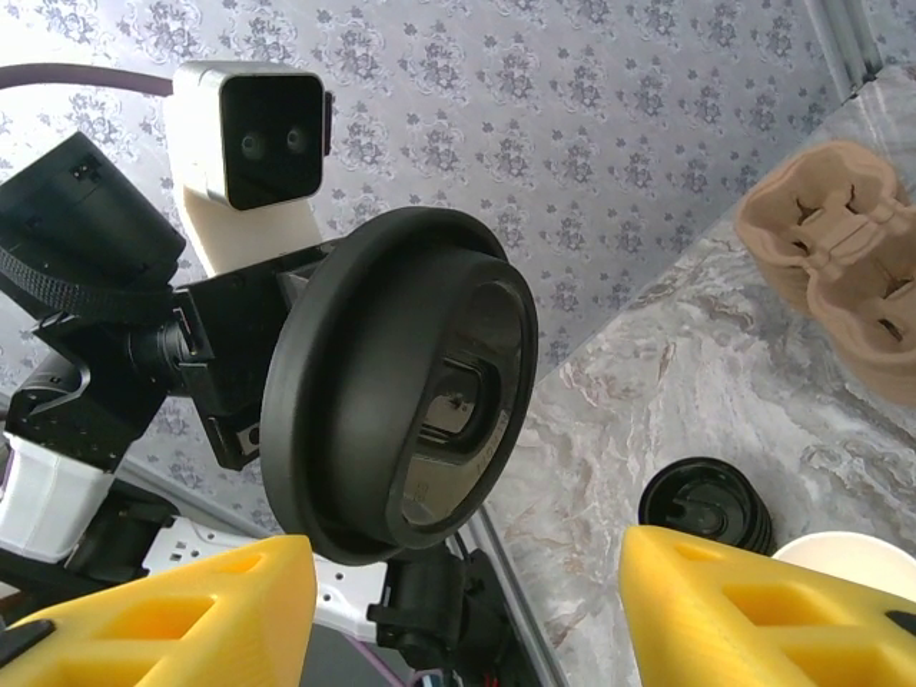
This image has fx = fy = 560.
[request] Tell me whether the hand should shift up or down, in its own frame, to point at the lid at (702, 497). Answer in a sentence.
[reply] It's down in the gripper's frame.
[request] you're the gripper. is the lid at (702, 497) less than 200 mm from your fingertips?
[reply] Nope.
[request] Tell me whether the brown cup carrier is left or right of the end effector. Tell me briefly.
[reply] Hmm, right.
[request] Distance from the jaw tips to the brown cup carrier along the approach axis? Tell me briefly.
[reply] About 313 mm along the axis.
